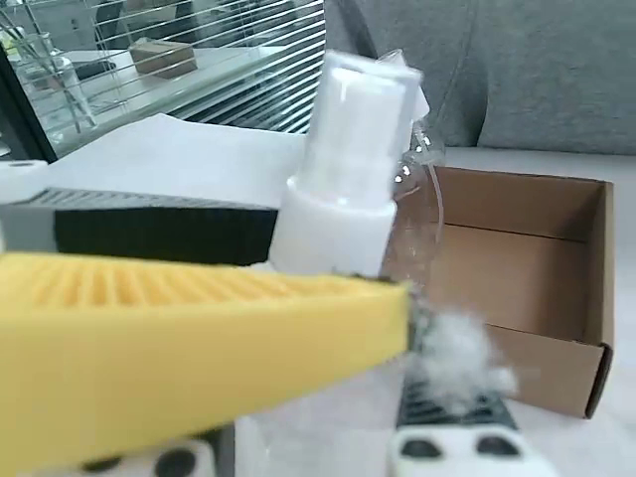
Verify: the point at (568, 263) has smaller depth from the camera than the bottle at (348, 149). Write 1 for yes and 0 for no. 0
I'd like to know the distance between the bottle at (348, 149) and the point at (568, 263). [cm] 27.6 centimetres
Tell me the distance between the camera and the point at (442, 412). [cm] 8.3 centimetres
Please report the distance between the lens and the point at (325, 449). [cm] 22.6 centimetres
Check if the point at (554, 383) is closer to camera than the point at (585, 329). Write 1 for yes and 0 for no. 1
